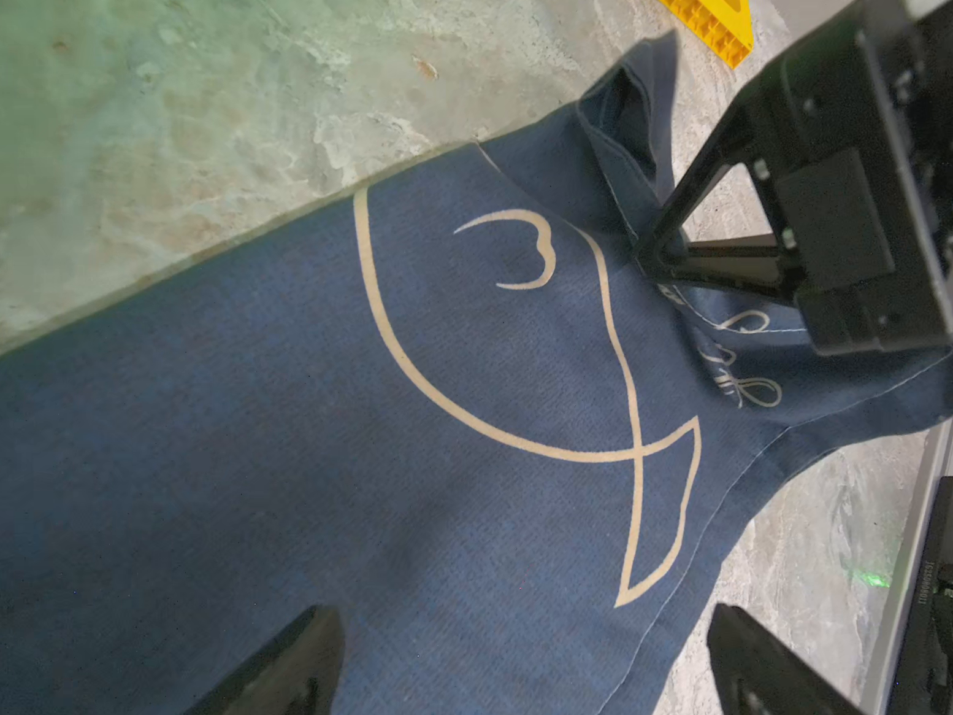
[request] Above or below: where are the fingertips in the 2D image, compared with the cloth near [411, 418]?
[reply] below
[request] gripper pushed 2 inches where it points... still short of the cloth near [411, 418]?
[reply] yes
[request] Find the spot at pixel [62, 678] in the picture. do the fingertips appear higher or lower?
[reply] higher
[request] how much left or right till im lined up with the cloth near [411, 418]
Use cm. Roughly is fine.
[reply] 4 centimeters left
